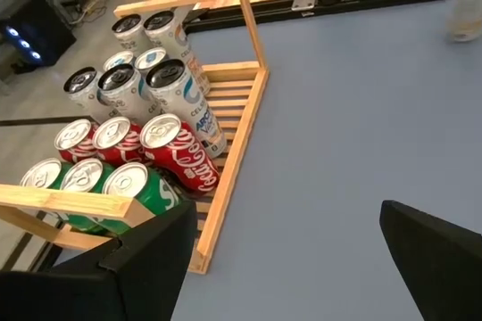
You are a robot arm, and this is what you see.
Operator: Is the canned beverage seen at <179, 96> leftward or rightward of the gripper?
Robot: left
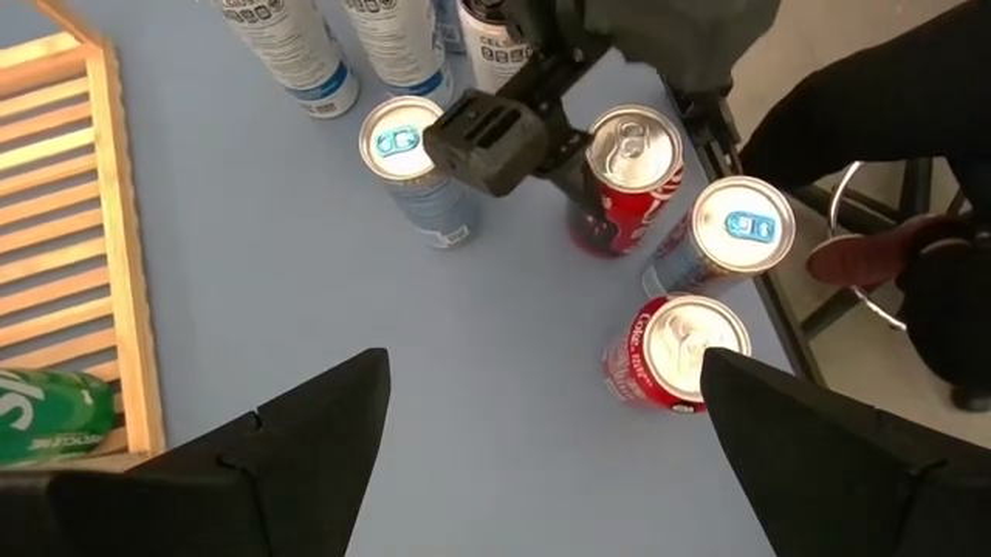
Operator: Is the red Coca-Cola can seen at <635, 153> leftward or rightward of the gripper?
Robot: right
